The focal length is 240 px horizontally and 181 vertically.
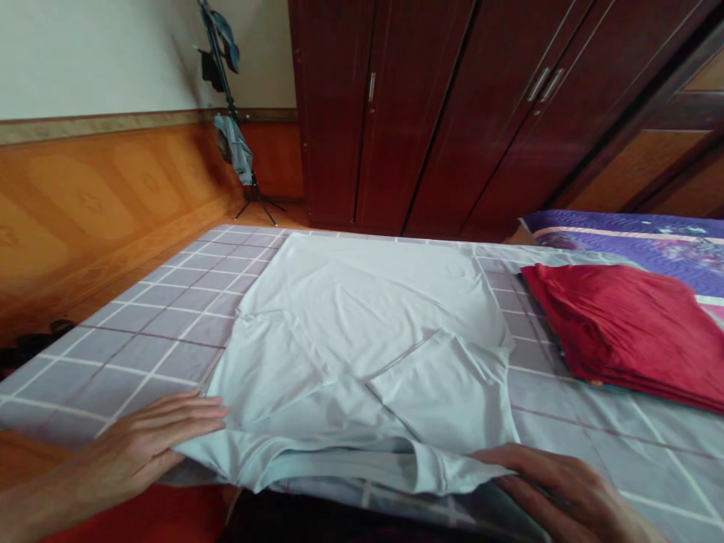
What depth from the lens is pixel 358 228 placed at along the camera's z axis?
1.825m

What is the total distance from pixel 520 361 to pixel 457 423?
0.464ft

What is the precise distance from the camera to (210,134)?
1507 millimetres

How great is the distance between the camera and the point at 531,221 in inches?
43.71

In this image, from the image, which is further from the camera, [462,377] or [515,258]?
[515,258]

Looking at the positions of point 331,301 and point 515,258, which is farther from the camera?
point 515,258

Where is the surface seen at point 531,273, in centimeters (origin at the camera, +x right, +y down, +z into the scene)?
(30.8, 0.5, 47.9)

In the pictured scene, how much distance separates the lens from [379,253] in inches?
21.00

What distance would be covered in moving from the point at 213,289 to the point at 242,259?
0.117 m

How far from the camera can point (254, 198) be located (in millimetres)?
1792

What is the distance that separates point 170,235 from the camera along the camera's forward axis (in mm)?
1557

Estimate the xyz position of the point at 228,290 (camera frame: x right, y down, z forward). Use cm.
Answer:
(-24.8, 4.6, 41.2)

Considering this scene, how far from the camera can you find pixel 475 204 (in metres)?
1.559

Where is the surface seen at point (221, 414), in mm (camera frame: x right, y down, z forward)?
(-155, 209, 246)

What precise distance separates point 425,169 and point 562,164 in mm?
633

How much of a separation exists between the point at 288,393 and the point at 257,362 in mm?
67

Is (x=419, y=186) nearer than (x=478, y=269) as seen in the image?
No

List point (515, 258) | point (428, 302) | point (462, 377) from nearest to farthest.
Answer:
1. point (462, 377)
2. point (428, 302)
3. point (515, 258)

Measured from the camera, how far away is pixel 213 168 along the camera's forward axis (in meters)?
1.662

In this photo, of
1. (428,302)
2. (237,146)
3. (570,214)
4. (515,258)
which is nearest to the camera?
(428,302)

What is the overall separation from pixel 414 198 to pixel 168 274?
150.5 centimetres

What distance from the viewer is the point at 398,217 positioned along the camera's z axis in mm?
1731

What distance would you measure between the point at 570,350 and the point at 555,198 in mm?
1498
